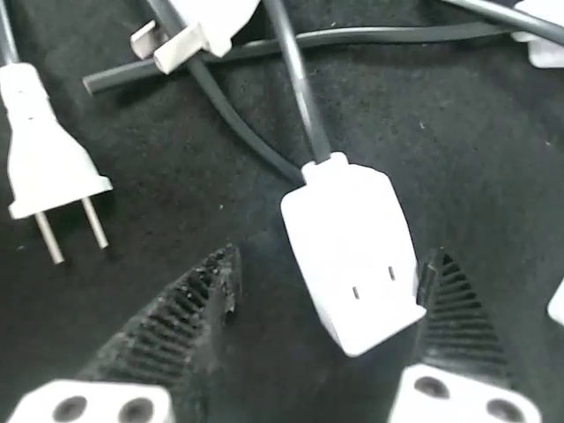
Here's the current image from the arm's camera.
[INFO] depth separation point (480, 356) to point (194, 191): 4 centimeters.
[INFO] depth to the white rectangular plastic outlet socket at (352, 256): 11 centimeters.
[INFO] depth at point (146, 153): 12 centimeters.
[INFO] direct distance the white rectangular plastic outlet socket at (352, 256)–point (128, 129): 8 centimeters.
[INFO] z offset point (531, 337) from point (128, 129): 3 centimeters.
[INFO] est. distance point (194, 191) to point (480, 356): 9 centimeters.
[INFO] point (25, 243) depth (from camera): 12 centimeters.
